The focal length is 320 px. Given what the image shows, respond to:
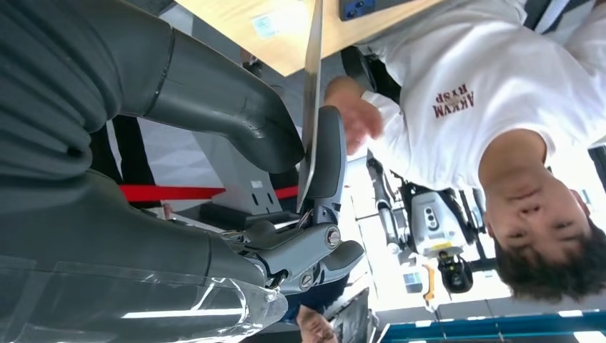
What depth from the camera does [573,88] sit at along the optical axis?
0.582 metres

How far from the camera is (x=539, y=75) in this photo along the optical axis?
59.5 cm

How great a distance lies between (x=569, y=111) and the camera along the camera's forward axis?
584 millimetres

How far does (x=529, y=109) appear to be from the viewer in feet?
1.954

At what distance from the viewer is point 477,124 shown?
0.639m

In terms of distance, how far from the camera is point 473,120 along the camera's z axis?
0.644m

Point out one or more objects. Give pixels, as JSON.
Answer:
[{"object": "small white ID card", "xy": [266, 23]}, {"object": "thin card", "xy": [311, 107]}]
